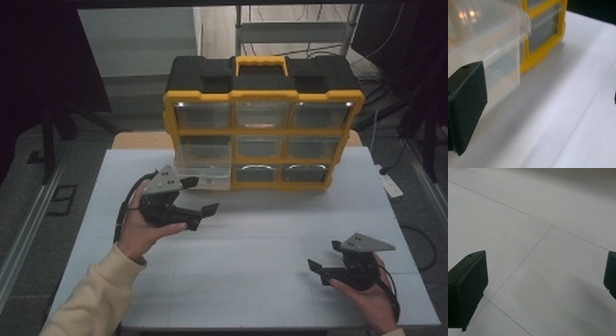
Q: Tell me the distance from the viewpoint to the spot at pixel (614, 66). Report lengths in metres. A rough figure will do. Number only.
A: 0.40
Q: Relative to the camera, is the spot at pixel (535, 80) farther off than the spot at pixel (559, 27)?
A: No
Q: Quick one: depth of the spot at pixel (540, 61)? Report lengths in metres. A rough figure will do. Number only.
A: 0.41
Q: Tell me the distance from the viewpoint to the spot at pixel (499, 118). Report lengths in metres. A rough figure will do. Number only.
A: 0.31
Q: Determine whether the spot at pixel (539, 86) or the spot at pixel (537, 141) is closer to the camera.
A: spot at pixel (537, 141)
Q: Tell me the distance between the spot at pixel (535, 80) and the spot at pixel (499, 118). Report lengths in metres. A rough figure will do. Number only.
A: 0.11
